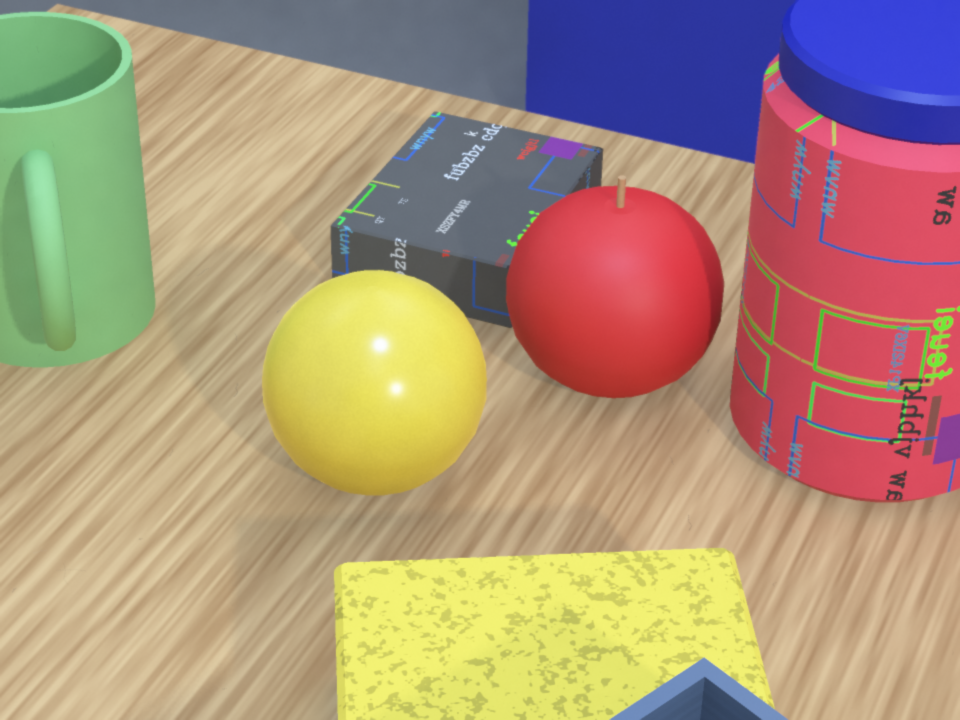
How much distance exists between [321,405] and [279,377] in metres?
0.02

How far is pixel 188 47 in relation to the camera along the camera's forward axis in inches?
33.49

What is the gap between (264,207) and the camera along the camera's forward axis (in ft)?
2.46

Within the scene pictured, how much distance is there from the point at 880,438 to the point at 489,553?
11.9cm

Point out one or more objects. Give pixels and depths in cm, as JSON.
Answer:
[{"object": "mug", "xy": [75, 181], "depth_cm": 63.1}, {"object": "ball", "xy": [374, 382], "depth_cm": 57.2}]

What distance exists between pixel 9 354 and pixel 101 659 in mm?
145

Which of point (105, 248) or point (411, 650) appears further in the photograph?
point (105, 248)

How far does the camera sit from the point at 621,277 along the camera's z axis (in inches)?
24.23

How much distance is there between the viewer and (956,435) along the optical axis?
1.961 ft

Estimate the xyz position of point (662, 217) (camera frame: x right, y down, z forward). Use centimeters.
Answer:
(5.6, -4.4, 62.9)

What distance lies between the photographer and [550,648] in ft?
1.66

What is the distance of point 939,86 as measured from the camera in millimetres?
538

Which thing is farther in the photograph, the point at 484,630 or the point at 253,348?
the point at 253,348

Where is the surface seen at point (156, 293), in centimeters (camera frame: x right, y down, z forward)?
(-11.1, -2.3, 70.2)

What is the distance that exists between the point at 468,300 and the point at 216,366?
8.8 cm

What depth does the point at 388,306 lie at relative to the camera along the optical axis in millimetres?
581

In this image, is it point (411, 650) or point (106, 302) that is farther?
point (106, 302)

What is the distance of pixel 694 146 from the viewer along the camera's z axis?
7.817 ft
